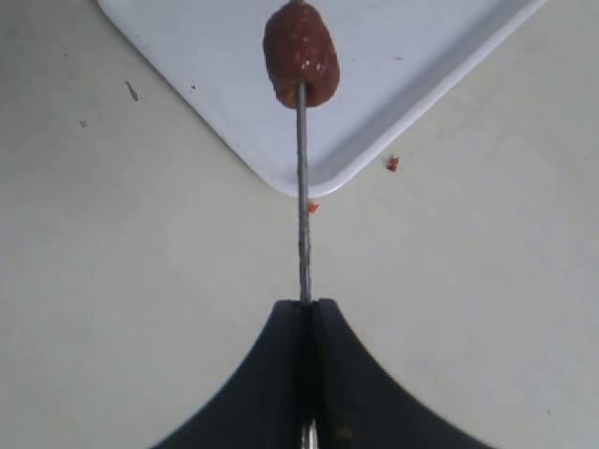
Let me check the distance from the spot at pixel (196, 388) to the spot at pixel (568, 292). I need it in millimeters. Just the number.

192

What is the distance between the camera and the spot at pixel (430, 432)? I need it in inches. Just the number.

2.5

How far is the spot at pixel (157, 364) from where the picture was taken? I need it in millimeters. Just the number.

228

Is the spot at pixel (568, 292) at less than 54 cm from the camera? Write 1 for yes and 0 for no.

1

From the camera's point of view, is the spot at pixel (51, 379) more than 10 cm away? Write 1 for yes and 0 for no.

1

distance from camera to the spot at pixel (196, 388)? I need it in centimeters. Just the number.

22.5

